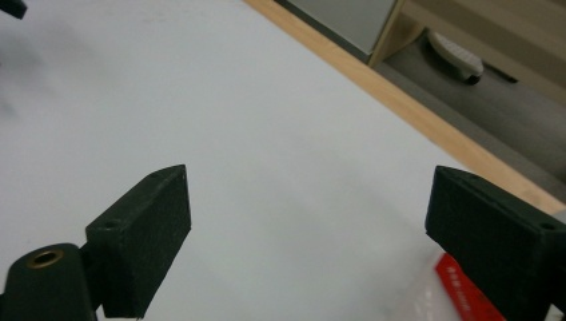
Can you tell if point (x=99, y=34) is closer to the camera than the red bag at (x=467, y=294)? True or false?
false
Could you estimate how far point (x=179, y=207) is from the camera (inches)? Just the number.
3
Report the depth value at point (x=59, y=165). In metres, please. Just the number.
0.28
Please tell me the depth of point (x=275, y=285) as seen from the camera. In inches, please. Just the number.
10
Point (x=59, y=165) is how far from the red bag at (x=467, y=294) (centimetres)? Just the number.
40
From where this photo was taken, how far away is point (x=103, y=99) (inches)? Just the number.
13
